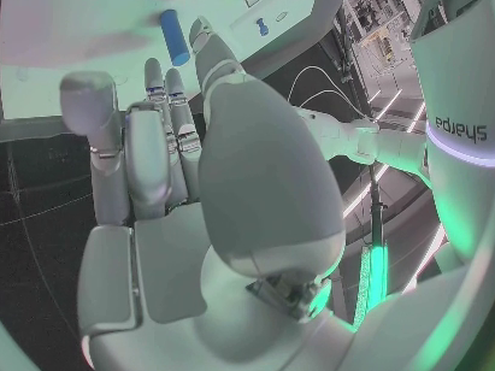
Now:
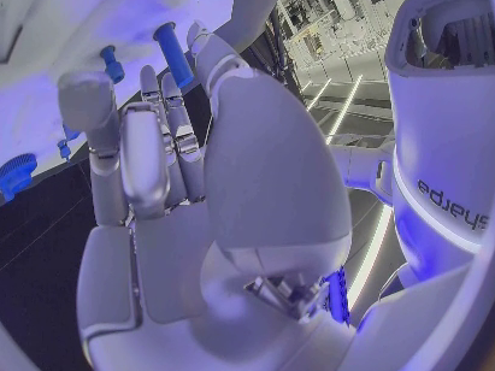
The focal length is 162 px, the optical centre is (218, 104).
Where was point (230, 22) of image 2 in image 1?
[310, 16]
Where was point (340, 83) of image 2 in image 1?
[410, 96]
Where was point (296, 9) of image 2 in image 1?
[365, 9]
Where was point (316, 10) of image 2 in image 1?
[385, 11]
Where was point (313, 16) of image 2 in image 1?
[383, 18]
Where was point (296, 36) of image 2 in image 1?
[365, 39]
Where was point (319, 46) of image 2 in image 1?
[389, 51]
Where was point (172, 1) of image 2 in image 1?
[287, 2]
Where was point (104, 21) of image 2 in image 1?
[264, 6]
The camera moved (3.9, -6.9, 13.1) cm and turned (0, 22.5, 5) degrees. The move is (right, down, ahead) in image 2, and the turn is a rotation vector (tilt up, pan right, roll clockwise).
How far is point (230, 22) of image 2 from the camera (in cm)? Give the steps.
Match in image 1: (310, 16)
Lens distortion: too large to triangulate
Estimated depth ≈ 25.1 cm
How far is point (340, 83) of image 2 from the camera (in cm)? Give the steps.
Match in image 1: (410, 96)
Lens distortion: too large to triangulate
Estimated depth ≈ 380.9 cm
